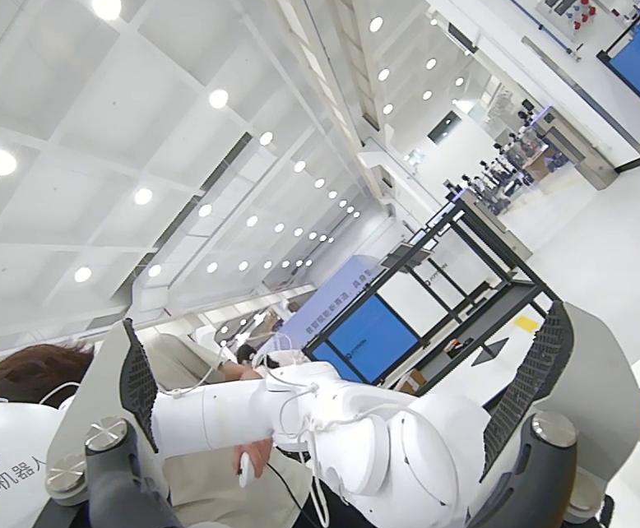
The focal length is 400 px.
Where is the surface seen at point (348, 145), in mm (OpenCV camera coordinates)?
(367, -1686, 6126)

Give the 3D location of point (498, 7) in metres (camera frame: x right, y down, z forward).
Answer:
(1.493, -2.159, 3.445)

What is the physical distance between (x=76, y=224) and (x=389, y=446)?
4.568m

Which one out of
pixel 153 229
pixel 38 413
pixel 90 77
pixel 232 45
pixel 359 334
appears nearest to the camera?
pixel 38 413

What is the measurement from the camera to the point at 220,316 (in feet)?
19.095

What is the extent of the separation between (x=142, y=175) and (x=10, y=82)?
142.8 cm

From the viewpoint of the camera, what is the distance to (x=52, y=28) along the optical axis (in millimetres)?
2878

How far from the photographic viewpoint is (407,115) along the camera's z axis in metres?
5.777

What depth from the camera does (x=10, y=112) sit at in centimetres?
301.3

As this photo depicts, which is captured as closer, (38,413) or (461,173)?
(38,413)

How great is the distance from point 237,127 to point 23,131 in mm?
2131

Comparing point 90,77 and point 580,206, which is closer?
point 90,77

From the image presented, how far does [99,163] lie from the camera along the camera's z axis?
12.461ft

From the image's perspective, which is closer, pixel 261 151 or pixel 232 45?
pixel 232 45

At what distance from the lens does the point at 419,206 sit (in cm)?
563.0

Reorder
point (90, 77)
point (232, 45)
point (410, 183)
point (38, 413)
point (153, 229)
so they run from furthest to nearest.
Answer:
1. point (410, 183)
2. point (153, 229)
3. point (232, 45)
4. point (90, 77)
5. point (38, 413)

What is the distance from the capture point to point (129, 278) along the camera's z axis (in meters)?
5.227

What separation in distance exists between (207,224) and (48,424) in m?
5.211

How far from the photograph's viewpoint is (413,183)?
5.627 meters

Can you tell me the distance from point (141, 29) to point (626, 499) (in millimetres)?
4026

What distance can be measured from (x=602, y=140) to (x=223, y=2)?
376.5 cm

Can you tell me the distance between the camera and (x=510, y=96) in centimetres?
504.5

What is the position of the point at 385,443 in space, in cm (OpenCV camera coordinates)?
(3.9, 11.7, 24.1)
